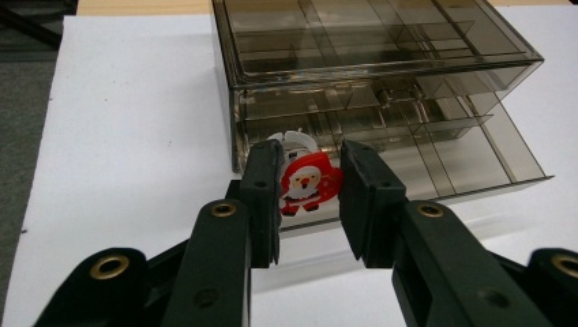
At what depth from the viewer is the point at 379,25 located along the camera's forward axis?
0.263 meters

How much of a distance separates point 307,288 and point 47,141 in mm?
245

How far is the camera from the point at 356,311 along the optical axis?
21.3cm

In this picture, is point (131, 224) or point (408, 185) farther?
point (408, 185)

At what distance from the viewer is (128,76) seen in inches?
11.49

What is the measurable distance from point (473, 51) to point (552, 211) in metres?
0.173

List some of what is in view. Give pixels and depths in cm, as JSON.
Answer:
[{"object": "small red-and-white Santa", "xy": [306, 184], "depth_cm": 10.1}]

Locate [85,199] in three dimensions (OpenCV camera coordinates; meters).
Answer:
(-0.158, 0.028, 0.227)

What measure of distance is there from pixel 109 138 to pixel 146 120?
3.4 cm

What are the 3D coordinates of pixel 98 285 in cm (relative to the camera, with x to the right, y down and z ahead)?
(-3.5, 2.3, 5.5)

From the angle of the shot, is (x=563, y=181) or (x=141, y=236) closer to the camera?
(x=141, y=236)

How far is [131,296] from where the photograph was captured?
0.178 feet

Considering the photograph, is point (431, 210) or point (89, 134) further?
point (89, 134)

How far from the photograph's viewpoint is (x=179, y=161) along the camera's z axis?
254mm

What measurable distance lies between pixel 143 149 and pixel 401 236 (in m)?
0.238

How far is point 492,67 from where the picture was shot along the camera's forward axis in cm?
20.9

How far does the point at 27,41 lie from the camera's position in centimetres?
113.0

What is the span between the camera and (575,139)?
33.2 centimetres
